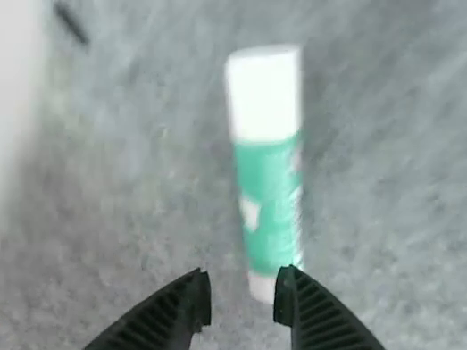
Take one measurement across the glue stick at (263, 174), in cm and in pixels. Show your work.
True span ≈ 2.0 cm
Edges: (237, 174), (300, 174)
Span in pixels = 300 - 237 = 63 px
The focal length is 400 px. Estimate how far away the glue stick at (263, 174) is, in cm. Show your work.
Depth = focal length × true span / span in pixels = 400 × 2.0 / 63 = 12.7 cm
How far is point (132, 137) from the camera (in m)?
0.13
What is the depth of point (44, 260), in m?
0.16
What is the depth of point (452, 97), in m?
0.11
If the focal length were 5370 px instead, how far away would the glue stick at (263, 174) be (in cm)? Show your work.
Depth = focal length × true span / span in pixels = 5370 × 2.0 / 63 = 170.5 cm
